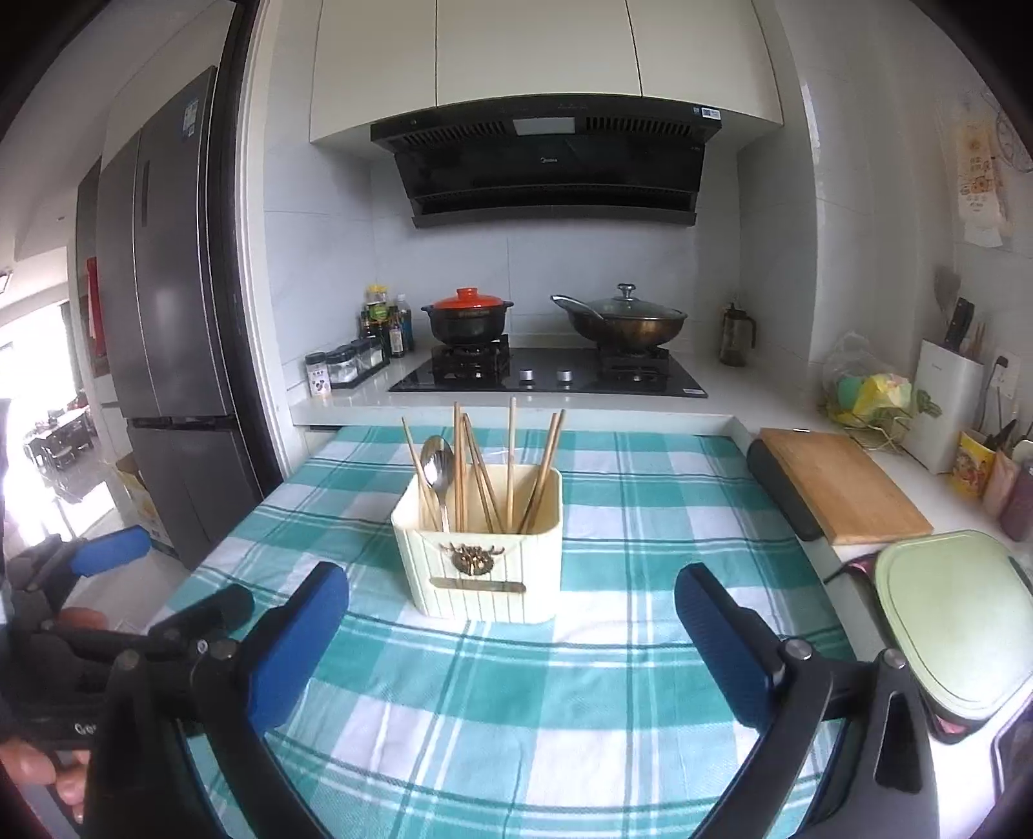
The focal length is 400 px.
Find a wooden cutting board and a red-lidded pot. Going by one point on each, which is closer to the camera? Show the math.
Wooden cutting board: at (840, 488), depth ≈ 42.4 cm
Red-lidded pot: at (467, 317), depth ≈ 97.8 cm
Depths: 42.4 < 97.8
Closer: wooden cutting board
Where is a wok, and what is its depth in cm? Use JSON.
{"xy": [623, 323], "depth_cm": 85.9}
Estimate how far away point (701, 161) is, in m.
0.803
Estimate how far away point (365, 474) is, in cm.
69.3
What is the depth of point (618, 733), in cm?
26.9
